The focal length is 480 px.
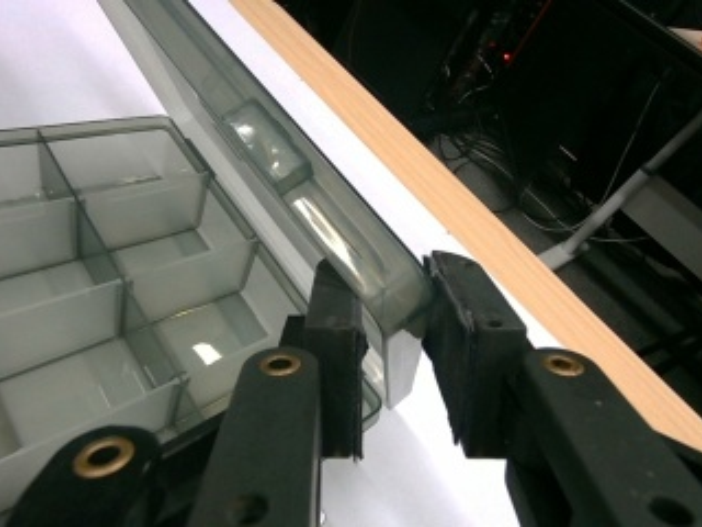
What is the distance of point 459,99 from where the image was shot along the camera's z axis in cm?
181.5

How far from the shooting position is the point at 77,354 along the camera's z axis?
0.668 feet

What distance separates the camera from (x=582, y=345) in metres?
0.37

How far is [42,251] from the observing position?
215 millimetres

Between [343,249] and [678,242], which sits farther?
[678,242]

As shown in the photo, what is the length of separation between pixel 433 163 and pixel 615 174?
141.0 centimetres

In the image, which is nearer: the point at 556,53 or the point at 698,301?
the point at 556,53

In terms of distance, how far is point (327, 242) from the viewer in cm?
9.2

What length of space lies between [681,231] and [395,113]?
3.102ft

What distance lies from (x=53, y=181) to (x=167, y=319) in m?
0.08

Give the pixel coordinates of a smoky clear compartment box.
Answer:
(55, 275)

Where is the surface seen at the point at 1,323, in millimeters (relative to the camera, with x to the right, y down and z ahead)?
(-120, 21, 164)

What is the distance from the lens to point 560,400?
62mm

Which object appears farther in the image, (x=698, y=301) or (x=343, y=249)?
(x=698, y=301)

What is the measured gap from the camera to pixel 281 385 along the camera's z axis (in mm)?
64

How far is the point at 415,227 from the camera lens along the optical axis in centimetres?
35.2

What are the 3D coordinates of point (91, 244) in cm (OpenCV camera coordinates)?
(-11.3, -0.8, 20.8)

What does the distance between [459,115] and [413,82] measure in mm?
356
